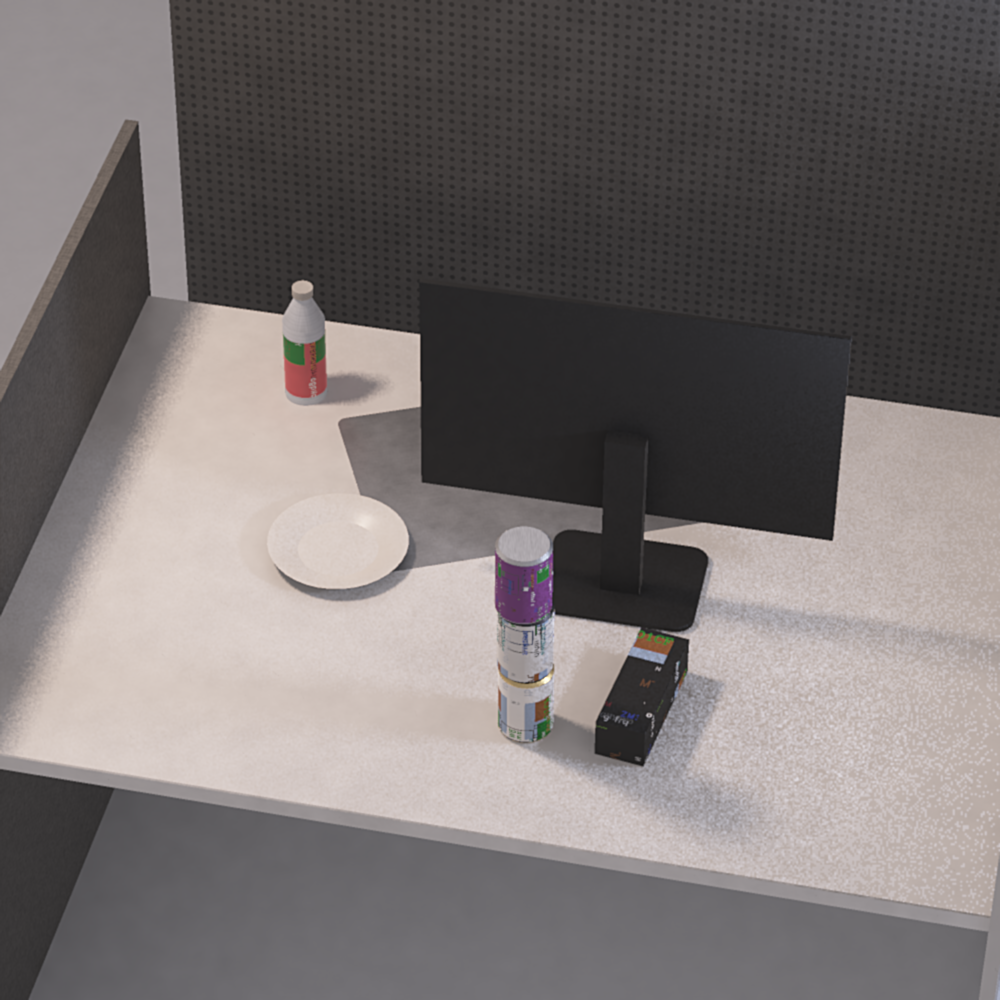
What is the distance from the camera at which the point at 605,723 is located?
485.7cm

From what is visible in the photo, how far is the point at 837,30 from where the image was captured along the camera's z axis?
5336 mm

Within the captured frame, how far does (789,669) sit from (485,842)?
1.684 feet

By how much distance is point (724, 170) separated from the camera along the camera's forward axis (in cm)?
554.4

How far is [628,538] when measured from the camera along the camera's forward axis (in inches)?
198.80

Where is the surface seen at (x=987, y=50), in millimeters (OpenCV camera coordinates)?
(698, -644, 5304)

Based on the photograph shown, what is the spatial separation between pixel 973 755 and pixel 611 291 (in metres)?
1.161

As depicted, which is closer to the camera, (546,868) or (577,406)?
(577,406)

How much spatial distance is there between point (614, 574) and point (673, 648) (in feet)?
0.602

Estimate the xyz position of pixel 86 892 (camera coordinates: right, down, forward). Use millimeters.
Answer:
(-636, 603, 5694)

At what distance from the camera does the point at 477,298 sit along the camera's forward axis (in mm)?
4859

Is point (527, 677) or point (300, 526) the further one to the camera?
point (300, 526)

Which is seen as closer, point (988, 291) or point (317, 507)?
point (317, 507)

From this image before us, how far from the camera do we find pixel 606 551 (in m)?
5.074

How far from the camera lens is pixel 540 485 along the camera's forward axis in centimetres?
505.5

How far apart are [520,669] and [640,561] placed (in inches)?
13.02

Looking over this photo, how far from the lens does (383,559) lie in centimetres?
516.6
